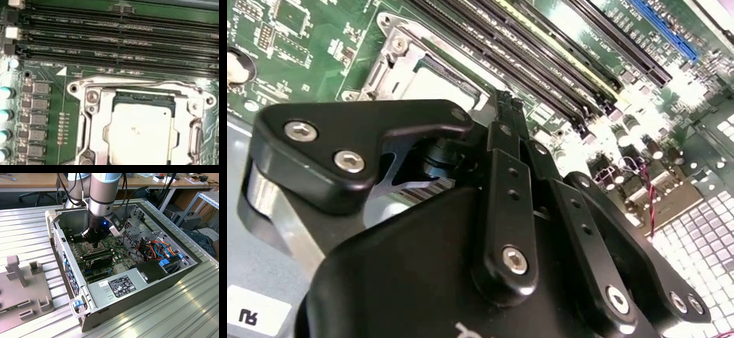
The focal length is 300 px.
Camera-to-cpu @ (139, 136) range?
202 millimeters
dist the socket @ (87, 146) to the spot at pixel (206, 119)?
86 millimeters
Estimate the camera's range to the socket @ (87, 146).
202 millimeters
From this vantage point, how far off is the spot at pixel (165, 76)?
214 millimeters
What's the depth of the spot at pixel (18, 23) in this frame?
194 millimeters
